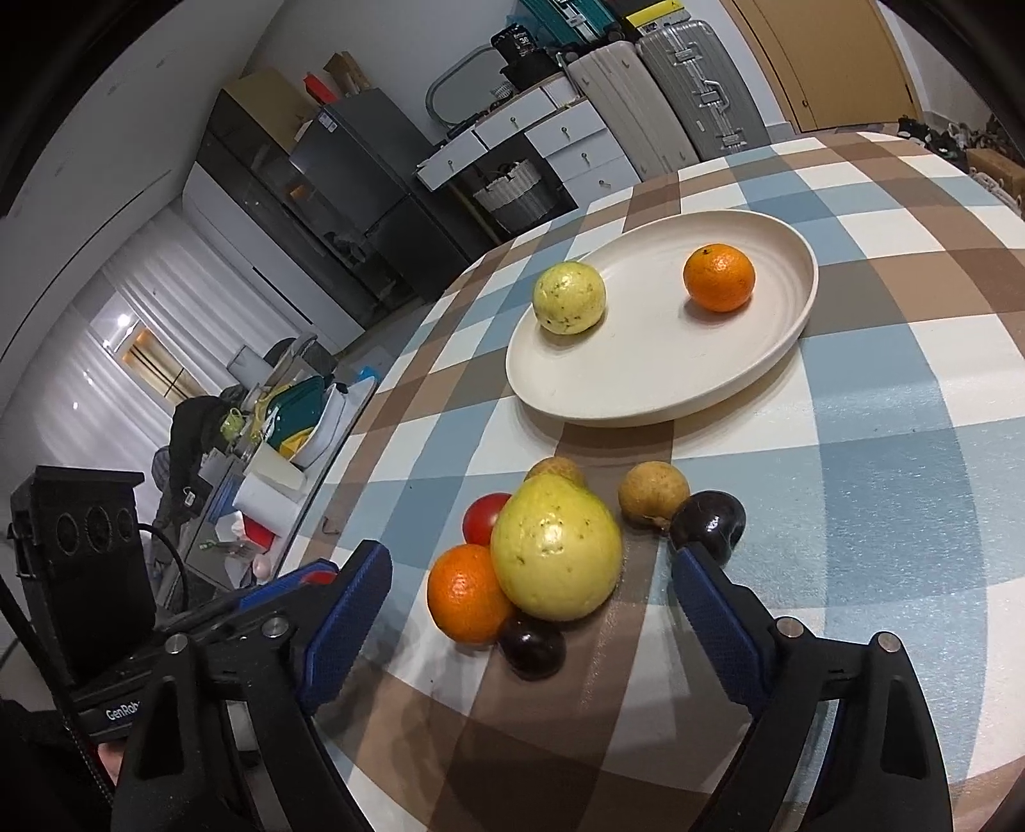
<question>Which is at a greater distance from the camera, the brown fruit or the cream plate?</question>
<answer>The cream plate.</answer>
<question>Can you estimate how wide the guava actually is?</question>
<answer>Approx. 0.047 m.</answer>
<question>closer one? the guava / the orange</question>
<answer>The orange.</answer>
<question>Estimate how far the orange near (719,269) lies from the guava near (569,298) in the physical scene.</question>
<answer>Approx. 0.094 m.</answer>
